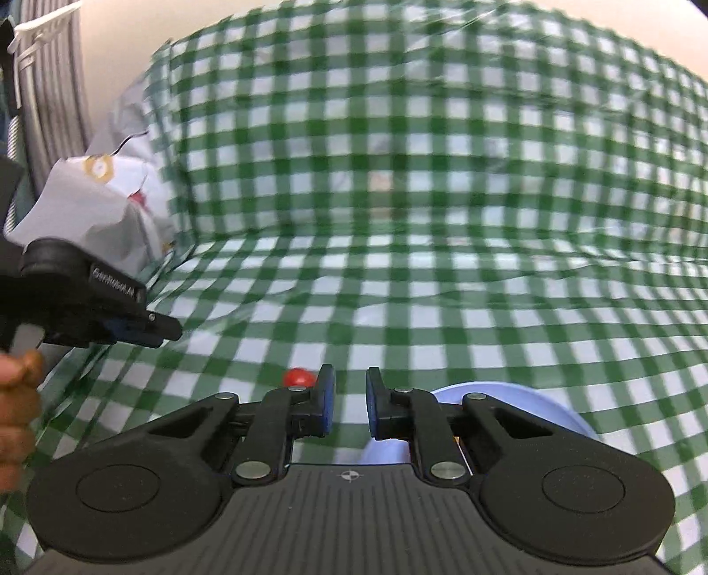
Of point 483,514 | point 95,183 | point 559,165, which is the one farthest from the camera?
point 559,165

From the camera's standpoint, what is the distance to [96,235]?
0.349 metres

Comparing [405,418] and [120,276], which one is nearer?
[405,418]

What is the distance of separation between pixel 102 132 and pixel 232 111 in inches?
12.14

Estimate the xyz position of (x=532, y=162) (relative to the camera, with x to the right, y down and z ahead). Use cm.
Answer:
(29.4, -21.6, 44.5)

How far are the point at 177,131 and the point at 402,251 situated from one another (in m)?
0.445

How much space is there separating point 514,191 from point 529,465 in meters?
0.520

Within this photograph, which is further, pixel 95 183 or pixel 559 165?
pixel 559 165

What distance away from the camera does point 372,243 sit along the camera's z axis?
0.508m

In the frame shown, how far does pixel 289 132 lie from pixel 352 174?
0.122 m

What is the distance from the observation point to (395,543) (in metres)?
0.039

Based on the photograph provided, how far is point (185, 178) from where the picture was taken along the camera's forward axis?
0.506 metres

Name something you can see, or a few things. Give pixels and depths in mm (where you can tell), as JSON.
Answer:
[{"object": "crumpled white bag", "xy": [97, 208], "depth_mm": 356}, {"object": "pale blue plate", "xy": [548, 408], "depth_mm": 236}, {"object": "small red tomato", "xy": [298, 377]}]

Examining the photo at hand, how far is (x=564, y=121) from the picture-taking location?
40.5cm

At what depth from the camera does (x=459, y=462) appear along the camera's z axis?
0.059 m

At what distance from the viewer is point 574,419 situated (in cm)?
21.7

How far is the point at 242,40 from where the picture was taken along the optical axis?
1.386 feet

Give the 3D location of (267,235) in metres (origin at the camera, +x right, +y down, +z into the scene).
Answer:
(-0.145, -0.104, 0.553)
